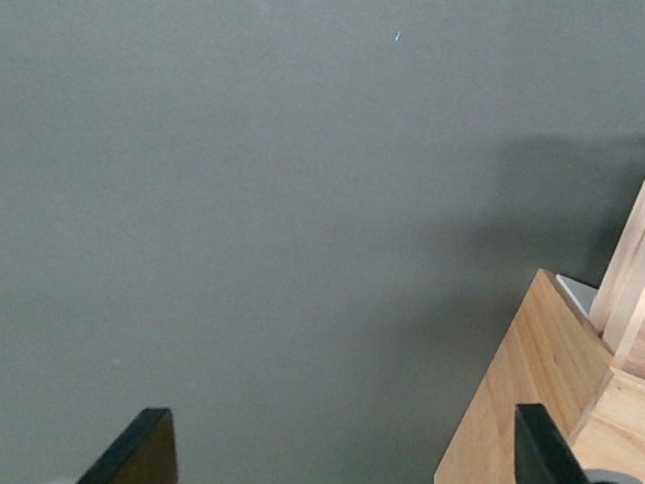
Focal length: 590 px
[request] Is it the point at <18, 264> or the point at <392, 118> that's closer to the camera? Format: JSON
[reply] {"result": "point at <392, 118>"}
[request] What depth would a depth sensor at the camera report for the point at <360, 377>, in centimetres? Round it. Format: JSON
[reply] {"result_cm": 60}
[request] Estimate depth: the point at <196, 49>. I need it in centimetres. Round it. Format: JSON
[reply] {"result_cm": 53}
